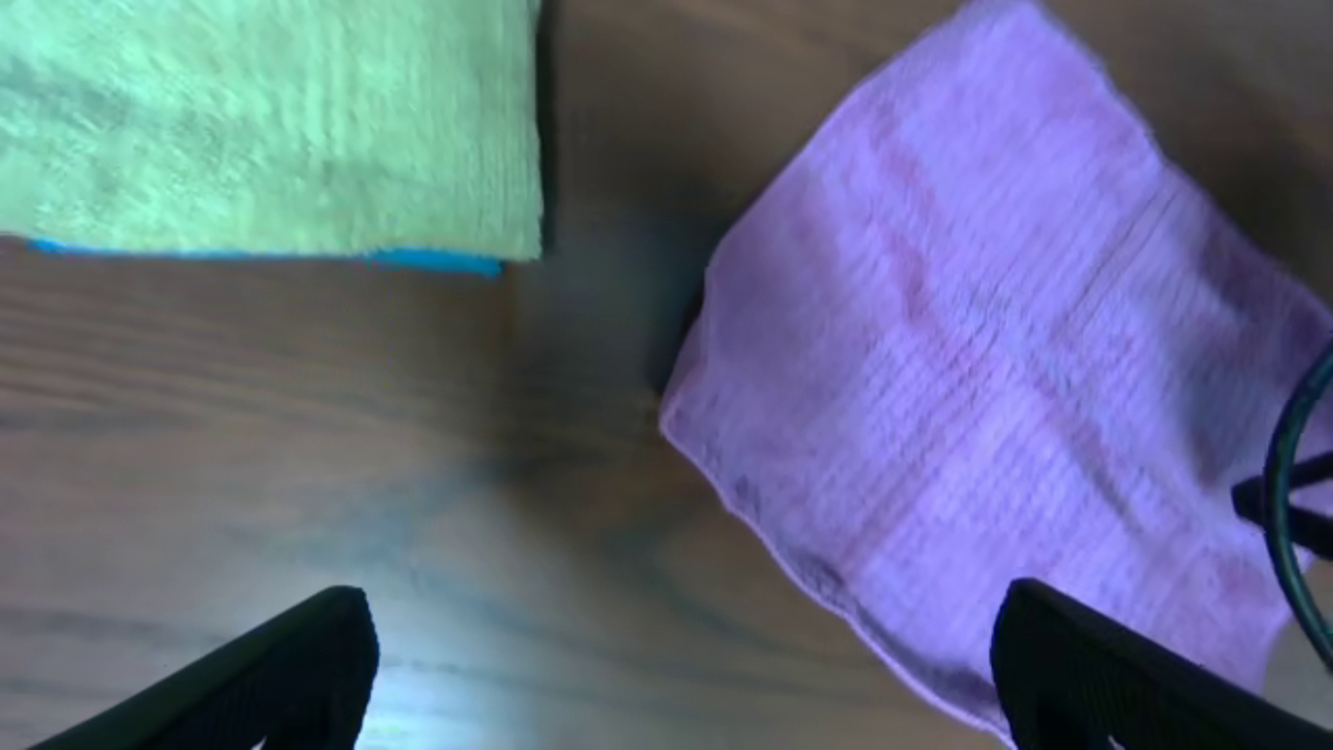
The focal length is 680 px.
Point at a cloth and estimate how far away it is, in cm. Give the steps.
Position in the image: (1002, 344)
Edge pixels: (795, 160), (1264, 663)
Apparent span = sqrt((1264 - 795)**2 + (663 - 160)**2) = 688 px
Real span ~ 31.2 cm
Depth = focal length * real span / apparent span = 680 * 31.2 / 688 = 30.8 cm
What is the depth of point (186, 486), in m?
0.22
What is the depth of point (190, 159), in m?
0.19
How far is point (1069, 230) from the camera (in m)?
0.31
